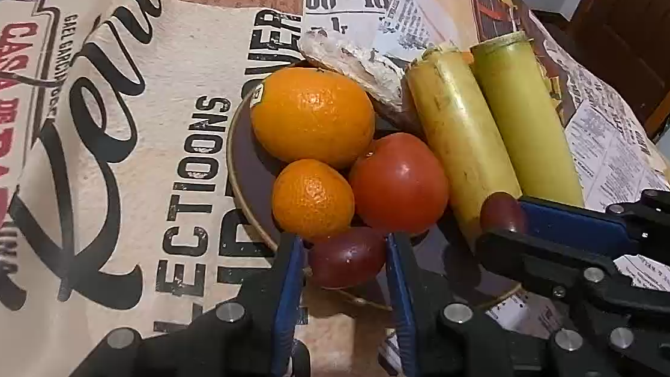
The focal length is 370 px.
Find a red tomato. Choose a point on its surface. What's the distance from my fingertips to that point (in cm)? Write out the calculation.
Where the fingertips would meet: pixel (347, 245), depth: about 13.1 cm
Red tomato: pixel (399, 183), depth: about 15.8 cm
Forward = object depth - fingertip depth = 15.8 - 13.1 = 2.7 cm
Right of the fingertips: about 2.2 cm
Down from the fingertips: about -2.0 cm
Total distance = sqrt(forward^2 + right^2 + down^2) = sqrt(2.7^2 + 2.2^2 + (-2.0)^2) = 4.0 cm
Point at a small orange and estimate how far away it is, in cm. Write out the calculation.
Position in the image: (312, 202)
Opposite edges: (272, 199), (353, 199)
Apparent span = 353 - 272 = 81 px
Actual span: about 3.4 cm
Distance = focal length * actual span / apparent span = 370 * 3.4 / 81 = 15.5 cm
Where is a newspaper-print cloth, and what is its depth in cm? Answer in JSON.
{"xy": [52, 199], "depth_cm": 14.3}
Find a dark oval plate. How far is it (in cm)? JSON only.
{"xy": [442, 251], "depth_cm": 18.1}
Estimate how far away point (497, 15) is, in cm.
38.7
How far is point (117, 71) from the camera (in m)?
0.211
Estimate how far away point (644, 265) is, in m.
0.201
